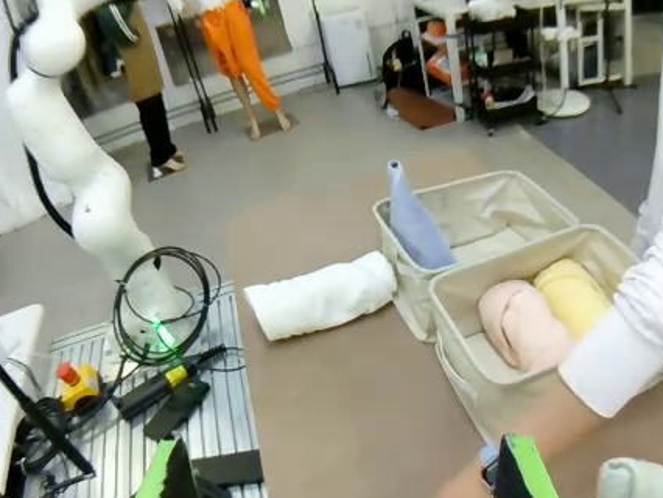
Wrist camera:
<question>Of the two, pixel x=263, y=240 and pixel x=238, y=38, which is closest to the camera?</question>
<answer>Pixel x=263, y=240</answer>
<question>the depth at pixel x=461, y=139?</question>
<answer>3.27 m</answer>
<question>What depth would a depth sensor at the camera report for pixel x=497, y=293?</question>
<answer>0.78 m</answer>
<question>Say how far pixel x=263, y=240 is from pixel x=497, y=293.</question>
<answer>0.55 m</answer>
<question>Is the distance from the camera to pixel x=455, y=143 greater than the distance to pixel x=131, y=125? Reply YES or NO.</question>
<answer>NO</answer>
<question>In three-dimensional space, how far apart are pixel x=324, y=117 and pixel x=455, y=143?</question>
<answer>1.11 m</answer>
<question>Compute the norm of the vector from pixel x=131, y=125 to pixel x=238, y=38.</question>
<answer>1.20 m</answer>
